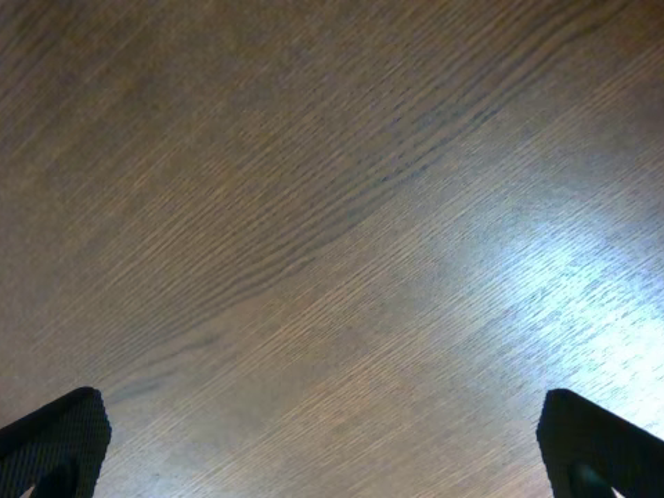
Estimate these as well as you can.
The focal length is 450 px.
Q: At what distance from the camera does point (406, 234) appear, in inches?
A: roughly 10 inches
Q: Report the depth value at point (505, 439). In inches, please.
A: roughly 12 inches
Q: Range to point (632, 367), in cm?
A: roughly 29 centimeters
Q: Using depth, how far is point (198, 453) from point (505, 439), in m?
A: roughly 0.21 meters
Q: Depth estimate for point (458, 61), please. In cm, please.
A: roughly 23 centimeters
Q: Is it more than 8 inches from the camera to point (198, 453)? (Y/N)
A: Y
